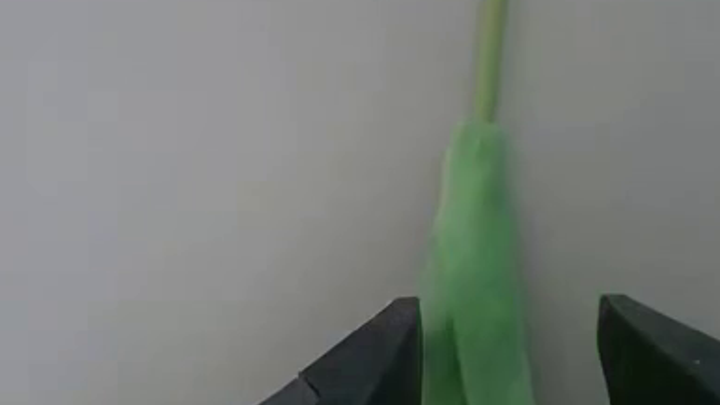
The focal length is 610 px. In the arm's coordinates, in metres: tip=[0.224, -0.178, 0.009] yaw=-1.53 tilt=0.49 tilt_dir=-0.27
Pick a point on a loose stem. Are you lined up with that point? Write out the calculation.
Loose stem: pixel (476, 348)
Spot straight below the gripper: (497, 328)
Gap right in the picture ≈ -0.003 m
Gap up in the picture ≈ -0.004 m
Picture right, in the arm's axes = (cos(yaw), sin(yaw)) = (cos(-1.53), sin(-1.53)) = (0.041, -0.999)
Picture up, in the arm's axes = (-sin(yaw), cos(yaw)) = (0.999, 0.041)
Move = gap right × picture right + gap up × picture up = -0.003 × (0.041, -0.999) + (-0.004) × (0.999, 0.041) = (-0.004, 0.003) m
Target = tip + move = (0.224, -0.178) + (-0.004, 0.003) = (0.220, -0.175) m
Distance to move = √((-0.004)² + 0.003²) = 0.005 m
Lined up (within 0.02 m)? 0.005 < 0.02, so yes
